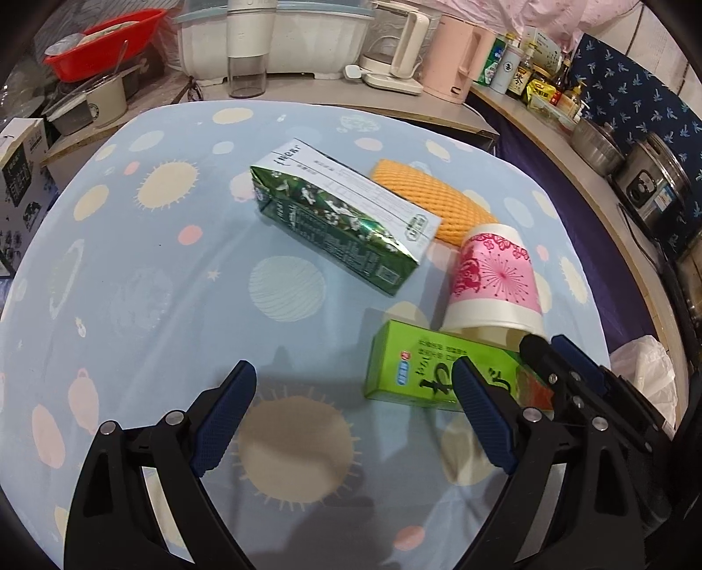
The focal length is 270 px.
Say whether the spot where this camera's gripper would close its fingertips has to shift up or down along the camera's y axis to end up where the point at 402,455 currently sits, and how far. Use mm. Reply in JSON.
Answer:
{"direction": "down", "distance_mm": 61}

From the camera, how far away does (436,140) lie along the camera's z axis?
30.5 cm

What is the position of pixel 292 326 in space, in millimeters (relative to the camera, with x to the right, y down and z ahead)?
(-35, 24, 153)

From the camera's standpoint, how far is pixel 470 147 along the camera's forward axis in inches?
13.08

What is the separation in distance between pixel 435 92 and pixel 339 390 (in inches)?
27.83

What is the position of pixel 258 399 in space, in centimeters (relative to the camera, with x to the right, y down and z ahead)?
(-5.0, 6.1, 12.8)

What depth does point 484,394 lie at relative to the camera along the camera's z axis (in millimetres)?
81

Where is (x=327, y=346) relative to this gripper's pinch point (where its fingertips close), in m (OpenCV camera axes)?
(-0.014, 0.001, 0.022)

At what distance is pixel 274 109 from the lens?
0.281 m

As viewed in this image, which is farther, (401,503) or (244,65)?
(244,65)

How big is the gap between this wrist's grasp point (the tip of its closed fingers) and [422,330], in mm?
40

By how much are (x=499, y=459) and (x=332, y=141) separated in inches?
11.45

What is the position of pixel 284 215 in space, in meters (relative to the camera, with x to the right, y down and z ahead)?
(-0.044, -0.045, 0.168)

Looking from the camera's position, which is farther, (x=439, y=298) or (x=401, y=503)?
(x=439, y=298)

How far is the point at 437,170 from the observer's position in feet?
0.861

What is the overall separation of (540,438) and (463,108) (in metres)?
0.735

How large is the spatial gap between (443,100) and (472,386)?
0.702m

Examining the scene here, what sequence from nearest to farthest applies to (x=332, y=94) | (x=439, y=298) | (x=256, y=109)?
(x=439, y=298)
(x=256, y=109)
(x=332, y=94)

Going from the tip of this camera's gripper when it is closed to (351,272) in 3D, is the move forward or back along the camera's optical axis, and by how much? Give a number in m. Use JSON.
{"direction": "forward", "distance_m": 0.051}

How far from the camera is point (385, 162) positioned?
221 mm

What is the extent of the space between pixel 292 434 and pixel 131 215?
0.211 metres

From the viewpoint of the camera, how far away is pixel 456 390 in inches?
4.09

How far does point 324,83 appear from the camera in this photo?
0.443 m

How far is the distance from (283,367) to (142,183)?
21.8 centimetres

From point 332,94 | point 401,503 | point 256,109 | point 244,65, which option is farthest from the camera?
point 332,94

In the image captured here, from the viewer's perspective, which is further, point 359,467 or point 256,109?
point 256,109

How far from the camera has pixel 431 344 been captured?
0.449 ft
